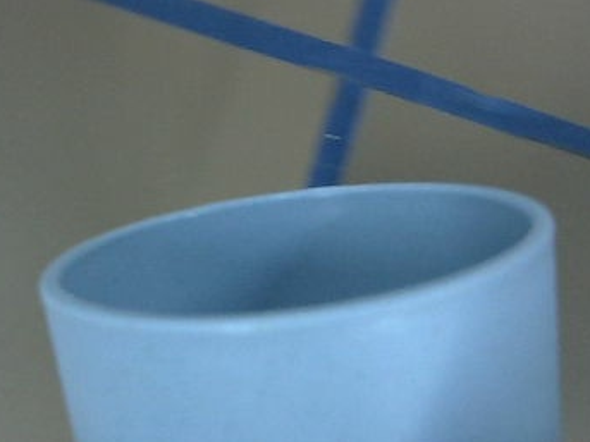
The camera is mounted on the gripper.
Operator: Checking: how far is the point at x=420, y=33 from my camera right now? Give it in inches.
Robot: 9.9 inches
Operator: Let me know whether the point at x=496, y=117 is farther from the camera than 5 inches. Answer yes or no.
Robot: yes
Operator: Tell me the distance from the viewpoint to the point at x=274, y=21. Give it in inches.
Robot: 9.7 inches
Operator: In terms of distance from the camera, does the point at x=489, y=430 exceed the point at x=350, y=207? Answer yes or no.
Robot: no
Operator: Quick one: depth of the point at x=324, y=92? Give it in inches.
Robot: 9.7 inches
Operator: Could you estimate how far the point at x=398, y=336 is from the camera? Give it in inches.
Robot: 4.8 inches
Operator: Find the distance between the point at x=489, y=430 and the point at x=324, y=92. Give it in inches.
Robot: 5.5 inches
